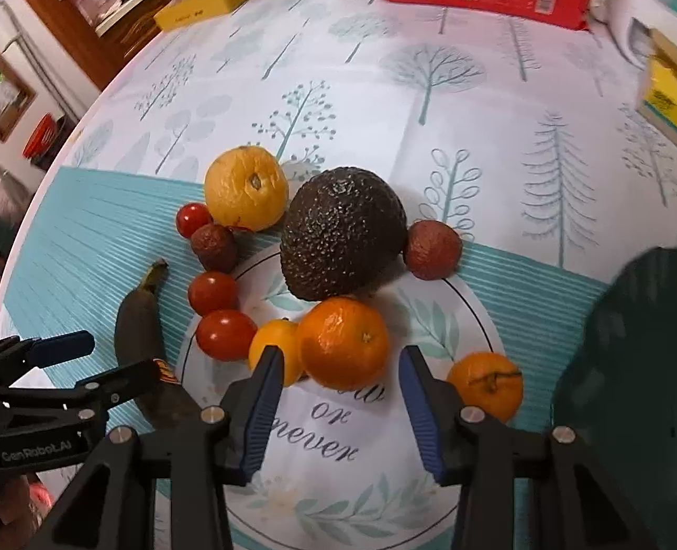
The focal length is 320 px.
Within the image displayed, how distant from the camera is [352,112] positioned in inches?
8.93

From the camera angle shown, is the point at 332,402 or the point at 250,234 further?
the point at 250,234

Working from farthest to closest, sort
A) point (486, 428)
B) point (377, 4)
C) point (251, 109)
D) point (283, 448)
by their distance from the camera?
point (377, 4) > point (251, 109) > point (283, 448) > point (486, 428)

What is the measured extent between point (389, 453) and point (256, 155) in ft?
0.585

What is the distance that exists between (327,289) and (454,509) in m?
0.138

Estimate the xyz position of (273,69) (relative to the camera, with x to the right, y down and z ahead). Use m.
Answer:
(-0.067, -0.207, 0.271)

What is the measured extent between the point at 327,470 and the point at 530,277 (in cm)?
15.7

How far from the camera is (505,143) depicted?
19.4 cm

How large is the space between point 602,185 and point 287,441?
0.893 feet

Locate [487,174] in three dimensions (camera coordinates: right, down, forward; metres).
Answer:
(0.099, -0.066, 0.189)

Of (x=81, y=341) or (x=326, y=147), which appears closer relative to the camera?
(x=81, y=341)

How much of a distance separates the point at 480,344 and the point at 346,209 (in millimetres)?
100

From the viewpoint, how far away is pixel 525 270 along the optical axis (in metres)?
0.164

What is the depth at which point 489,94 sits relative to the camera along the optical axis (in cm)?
21.2

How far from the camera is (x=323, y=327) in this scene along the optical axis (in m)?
0.138

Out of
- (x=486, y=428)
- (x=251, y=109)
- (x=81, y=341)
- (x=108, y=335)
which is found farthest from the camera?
(x=251, y=109)

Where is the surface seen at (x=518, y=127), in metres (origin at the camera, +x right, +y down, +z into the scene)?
(0.136, -0.111, 0.196)

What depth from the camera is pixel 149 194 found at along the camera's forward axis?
243mm

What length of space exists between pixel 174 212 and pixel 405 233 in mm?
182

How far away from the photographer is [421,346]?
0.535 feet

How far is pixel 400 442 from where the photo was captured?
148 millimetres

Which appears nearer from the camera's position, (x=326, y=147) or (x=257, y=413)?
(x=257, y=413)

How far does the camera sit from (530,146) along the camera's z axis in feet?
0.621
